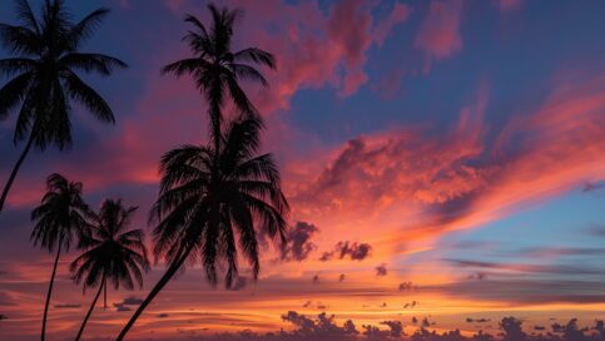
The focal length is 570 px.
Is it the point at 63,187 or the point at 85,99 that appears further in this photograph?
the point at 63,187

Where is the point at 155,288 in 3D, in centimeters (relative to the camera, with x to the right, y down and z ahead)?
(-692, 559, 2687)

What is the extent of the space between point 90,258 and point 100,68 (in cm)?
1999

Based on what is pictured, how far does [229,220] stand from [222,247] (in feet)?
4.47

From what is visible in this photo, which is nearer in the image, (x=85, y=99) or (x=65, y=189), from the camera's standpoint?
(x=85, y=99)

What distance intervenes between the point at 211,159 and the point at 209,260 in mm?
4809

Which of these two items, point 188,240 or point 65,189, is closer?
point 188,240

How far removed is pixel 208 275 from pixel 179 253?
5.49 ft

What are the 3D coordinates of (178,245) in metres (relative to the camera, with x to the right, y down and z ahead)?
(-5.97, 3.59, 27.39)

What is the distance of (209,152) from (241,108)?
2591 mm

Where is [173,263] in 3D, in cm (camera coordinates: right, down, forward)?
(-606, 438, 2673)

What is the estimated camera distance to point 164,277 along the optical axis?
26.7 m

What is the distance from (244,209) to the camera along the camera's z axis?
24.3 meters

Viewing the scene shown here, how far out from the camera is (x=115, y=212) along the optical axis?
135ft

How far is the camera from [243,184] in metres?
26.8

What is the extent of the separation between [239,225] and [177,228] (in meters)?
3.61

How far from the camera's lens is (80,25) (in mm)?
25163

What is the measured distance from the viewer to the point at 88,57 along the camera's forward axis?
25306mm

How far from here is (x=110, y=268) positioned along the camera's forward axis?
41253 millimetres

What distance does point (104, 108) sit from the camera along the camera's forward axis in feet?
83.2

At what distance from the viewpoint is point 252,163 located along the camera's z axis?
2688 cm
